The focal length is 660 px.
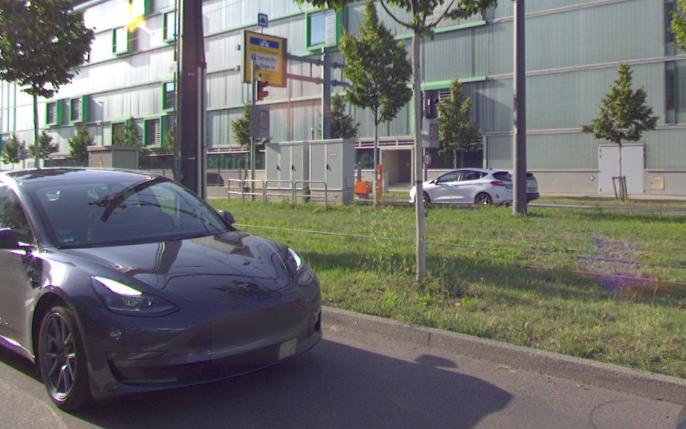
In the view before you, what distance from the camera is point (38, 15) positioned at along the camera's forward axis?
14.1m

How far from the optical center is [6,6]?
1310 cm

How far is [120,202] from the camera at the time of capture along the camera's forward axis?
6.03m

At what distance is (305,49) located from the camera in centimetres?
5366

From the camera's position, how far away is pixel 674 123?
3453 centimetres

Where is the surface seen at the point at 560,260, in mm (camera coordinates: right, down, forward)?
(3222, 656, 9723)

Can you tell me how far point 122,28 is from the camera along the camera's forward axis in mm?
75154

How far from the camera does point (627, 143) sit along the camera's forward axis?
3629cm

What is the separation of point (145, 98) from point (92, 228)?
71.3m

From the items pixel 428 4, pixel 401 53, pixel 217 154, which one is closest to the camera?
pixel 428 4

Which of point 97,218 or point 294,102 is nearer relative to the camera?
point 97,218

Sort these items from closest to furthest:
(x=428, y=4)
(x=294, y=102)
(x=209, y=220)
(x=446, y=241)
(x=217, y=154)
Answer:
1. (x=209, y=220)
2. (x=428, y=4)
3. (x=446, y=241)
4. (x=294, y=102)
5. (x=217, y=154)

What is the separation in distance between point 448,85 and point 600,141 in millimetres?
14461

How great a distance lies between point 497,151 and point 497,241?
3089 centimetres

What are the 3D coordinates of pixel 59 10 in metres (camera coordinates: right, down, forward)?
(-5.89, -4.12, 13.64)

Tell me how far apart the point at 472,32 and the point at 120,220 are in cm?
4046

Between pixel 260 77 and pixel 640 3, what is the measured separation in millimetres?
21767

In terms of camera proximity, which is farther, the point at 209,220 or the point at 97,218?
the point at 97,218

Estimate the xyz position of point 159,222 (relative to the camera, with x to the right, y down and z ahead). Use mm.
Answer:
(-1663, 61, 6129)

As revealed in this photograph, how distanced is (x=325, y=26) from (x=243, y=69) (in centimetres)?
2505

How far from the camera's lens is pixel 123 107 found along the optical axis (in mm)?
77050

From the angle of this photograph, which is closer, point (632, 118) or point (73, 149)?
point (632, 118)

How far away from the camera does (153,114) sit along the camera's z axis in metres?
72.0
